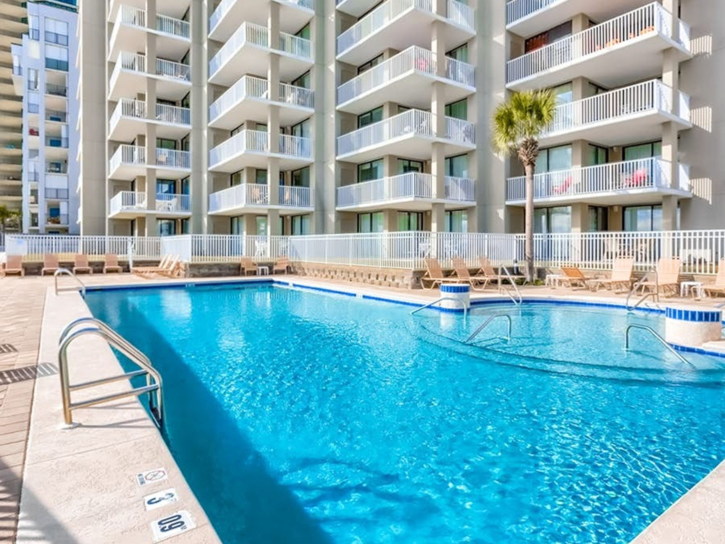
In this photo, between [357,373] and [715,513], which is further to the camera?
[357,373]

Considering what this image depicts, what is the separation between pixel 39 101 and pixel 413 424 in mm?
51050

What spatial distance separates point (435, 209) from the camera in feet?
69.8

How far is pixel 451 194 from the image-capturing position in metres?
21.5

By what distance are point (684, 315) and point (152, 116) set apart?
27.1 m

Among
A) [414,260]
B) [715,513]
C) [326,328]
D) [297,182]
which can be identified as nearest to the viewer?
[715,513]

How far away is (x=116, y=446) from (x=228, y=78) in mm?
27722

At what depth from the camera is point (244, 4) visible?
2485 centimetres

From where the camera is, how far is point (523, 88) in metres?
21.4

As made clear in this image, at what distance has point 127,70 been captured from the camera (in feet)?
84.4

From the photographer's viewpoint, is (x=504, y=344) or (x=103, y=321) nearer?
(x=504, y=344)

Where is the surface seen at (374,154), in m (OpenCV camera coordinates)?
(0.59, -5.88, 23.73)

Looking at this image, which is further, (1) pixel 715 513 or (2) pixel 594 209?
(2) pixel 594 209

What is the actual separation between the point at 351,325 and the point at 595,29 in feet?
54.4

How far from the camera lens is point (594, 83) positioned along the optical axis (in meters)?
20.4

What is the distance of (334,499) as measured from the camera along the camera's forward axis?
3.74 m

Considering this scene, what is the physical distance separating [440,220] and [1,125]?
2297 inches

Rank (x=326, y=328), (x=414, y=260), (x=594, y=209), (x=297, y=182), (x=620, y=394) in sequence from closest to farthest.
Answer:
(x=620, y=394) < (x=326, y=328) < (x=414, y=260) < (x=594, y=209) < (x=297, y=182)

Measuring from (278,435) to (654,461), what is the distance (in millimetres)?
3610

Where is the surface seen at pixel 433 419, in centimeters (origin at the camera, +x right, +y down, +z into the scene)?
(80, 166, 529)

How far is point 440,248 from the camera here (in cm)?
1711

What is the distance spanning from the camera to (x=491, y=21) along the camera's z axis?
22209 millimetres

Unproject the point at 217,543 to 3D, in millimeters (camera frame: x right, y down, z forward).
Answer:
(-756, 1415, 2483)
